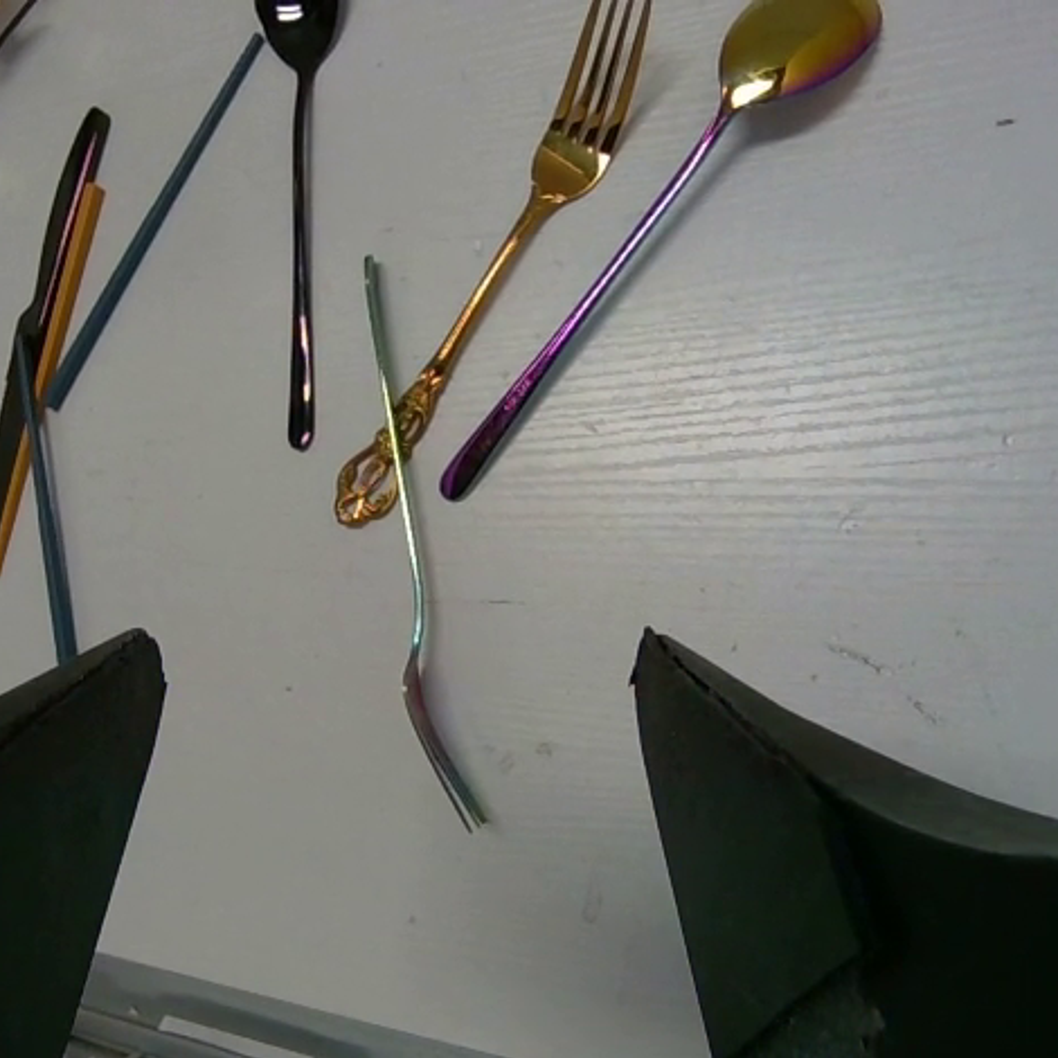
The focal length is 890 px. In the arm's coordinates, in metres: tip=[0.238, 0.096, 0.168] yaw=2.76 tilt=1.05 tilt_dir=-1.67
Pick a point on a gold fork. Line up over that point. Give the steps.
Gold fork: pixel (509, 244)
Spot straight below the gripper: (623, 648)
Error right in the image ≈ -0.036 m
Error up in the image ≈ 0.142 m
Image right, in the arm's axes = (cos(yaw), sin(yaw)) = (cos(2.76), sin(2.76)) = (-0.928, 0.372)
Image up, in the arm's axes = (-sin(yaw), cos(yaw)) = (-0.372, -0.928)
Move = error right × image right + error up × image up = -0.036 × (-0.928, 0.372) + 0.142 × (-0.372, -0.928) = (-0.019, -0.145) m
Goal = tip + move = (0.238, 0.096) + (-0.019, -0.145) = (0.219, -0.049) m
Distance to move = √((-0.019)² + (-0.145)²) = 0.146 m
Lined up already (within 0.02 m)? 0.146 ≥ 0.02, so no
